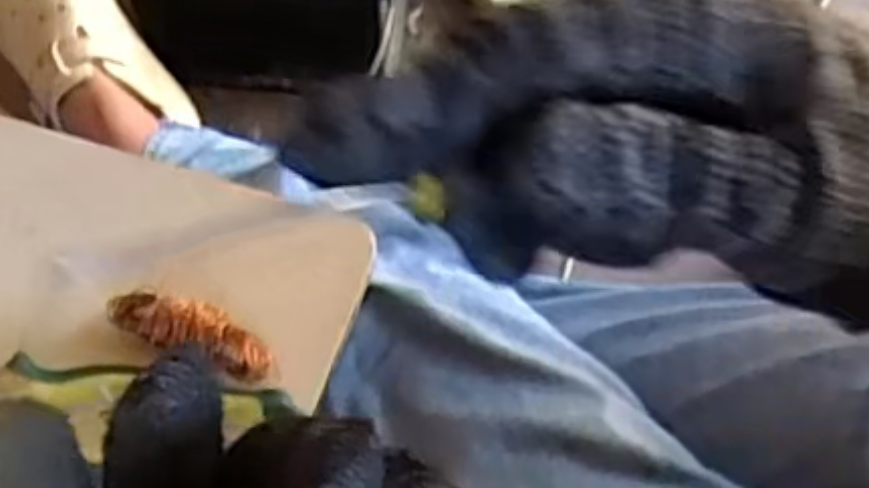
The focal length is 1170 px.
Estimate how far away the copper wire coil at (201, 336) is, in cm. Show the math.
Opposite edges: (109, 303), (271, 361)
Actual size ≈ 7.5 cm
Apparent size = √((271 − 109)² + (361 − 303)²) = 172 px
Distance from the camera = focal length × actual size ÷ apparent size = 1170 × 7.5 ÷ 172 = 51.0 cm
